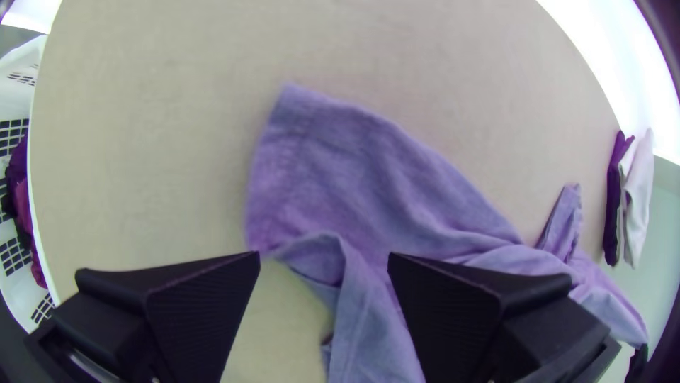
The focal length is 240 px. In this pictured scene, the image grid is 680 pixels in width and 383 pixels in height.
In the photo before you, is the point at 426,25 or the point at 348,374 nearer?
the point at 426,25

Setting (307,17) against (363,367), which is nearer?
(307,17)

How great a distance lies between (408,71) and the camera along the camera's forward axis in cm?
13.5

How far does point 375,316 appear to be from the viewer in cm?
15.9

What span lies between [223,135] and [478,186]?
0.18m

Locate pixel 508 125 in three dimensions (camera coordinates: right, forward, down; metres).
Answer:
(0.155, 0.155, -0.059)

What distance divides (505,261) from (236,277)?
0.21 meters

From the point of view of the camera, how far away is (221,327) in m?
0.07

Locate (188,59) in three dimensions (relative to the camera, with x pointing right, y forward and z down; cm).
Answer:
(-8.1, 11.4, -8.2)

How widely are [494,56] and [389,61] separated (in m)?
0.10

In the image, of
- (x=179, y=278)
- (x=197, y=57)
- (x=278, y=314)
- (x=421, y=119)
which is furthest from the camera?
(x=278, y=314)

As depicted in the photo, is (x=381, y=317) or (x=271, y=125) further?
(x=381, y=317)

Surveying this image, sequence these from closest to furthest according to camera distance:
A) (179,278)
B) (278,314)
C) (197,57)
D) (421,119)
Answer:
(179,278), (197,57), (421,119), (278,314)

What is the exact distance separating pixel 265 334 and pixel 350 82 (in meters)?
0.19

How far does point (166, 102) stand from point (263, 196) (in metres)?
0.09

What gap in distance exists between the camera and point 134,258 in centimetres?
14.0

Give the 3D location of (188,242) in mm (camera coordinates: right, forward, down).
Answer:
(-90, 143, 31)

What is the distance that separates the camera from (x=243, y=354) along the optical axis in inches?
6.95

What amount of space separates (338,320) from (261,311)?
0.06 meters

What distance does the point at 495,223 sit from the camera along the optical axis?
0.546 ft

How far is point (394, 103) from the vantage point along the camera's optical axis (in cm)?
13.9

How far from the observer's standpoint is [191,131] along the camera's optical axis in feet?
0.41

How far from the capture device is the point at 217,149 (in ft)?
0.43
